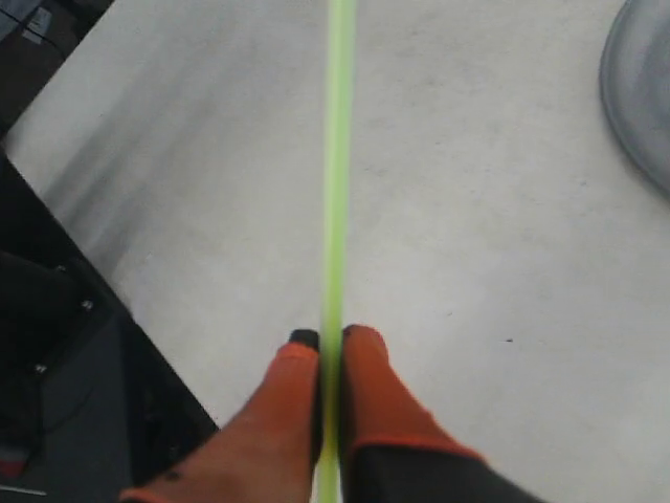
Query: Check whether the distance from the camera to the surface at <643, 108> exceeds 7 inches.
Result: Yes.
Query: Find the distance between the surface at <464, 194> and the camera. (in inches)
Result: Approximately 14.4 inches.
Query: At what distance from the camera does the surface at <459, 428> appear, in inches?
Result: Approximately 11.7 inches.
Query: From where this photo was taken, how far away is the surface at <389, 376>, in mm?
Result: Approximately 92 millimetres.
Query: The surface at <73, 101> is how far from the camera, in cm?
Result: Approximately 75.7 centimetres.
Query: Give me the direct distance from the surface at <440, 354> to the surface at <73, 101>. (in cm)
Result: Approximately 67.6 centimetres.
